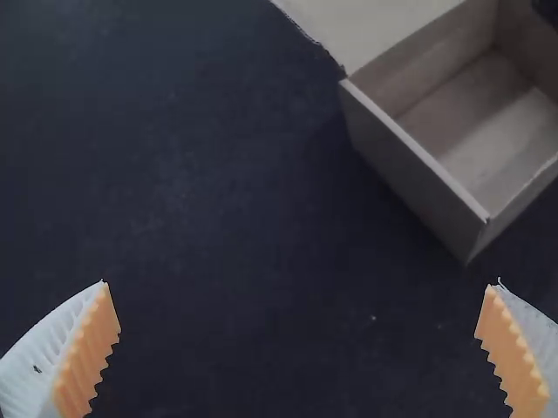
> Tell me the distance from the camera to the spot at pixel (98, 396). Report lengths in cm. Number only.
33.7
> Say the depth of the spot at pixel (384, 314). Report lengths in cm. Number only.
32.3
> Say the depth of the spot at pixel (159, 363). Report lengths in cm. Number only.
34.0
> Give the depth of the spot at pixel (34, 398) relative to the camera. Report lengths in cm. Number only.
8.1
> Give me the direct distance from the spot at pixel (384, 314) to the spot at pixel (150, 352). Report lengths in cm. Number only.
17.9
